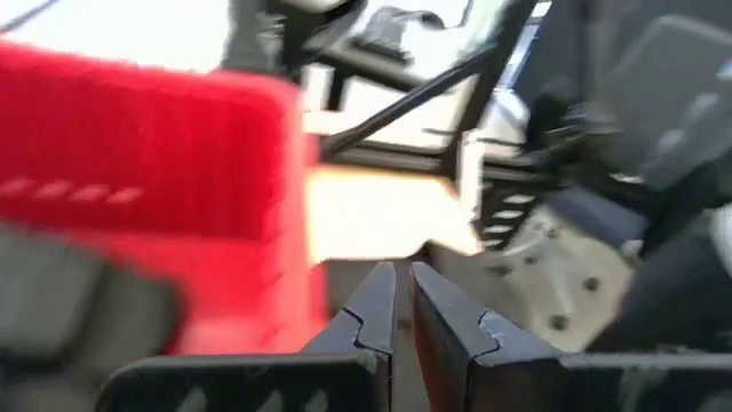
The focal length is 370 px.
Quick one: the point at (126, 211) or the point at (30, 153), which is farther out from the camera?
The point at (126, 211)
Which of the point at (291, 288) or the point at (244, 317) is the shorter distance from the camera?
The point at (291, 288)
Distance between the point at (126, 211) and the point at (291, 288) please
11.8 in
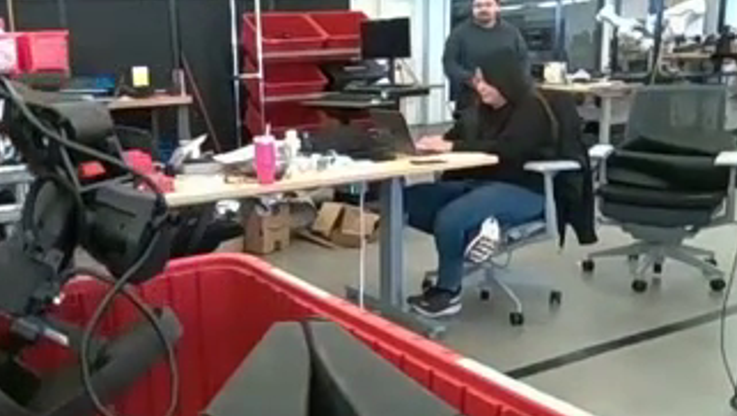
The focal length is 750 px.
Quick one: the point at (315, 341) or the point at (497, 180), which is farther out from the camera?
The point at (497, 180)
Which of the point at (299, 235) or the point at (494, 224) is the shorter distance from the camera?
The point at (494, 224)
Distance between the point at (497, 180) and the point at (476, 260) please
15.0 in
